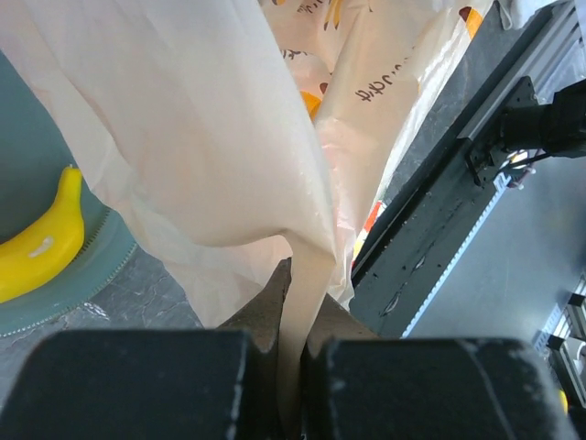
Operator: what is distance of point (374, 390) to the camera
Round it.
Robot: The depth of point (374, 390) is 0.03 m.
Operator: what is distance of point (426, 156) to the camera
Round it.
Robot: The depth of point (426, 156) is 0.47 m.
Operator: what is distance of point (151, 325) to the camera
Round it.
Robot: The depth of point (151, 325) is 0.30 m.
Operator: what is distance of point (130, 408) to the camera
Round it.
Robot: The depth of point (130, 408) is 0.03 m.
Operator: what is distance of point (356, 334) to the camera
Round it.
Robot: The depth of point (356, 334) is 0.07 m.
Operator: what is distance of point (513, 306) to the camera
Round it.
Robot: The depth of point (513, 306) is 0.64 m.
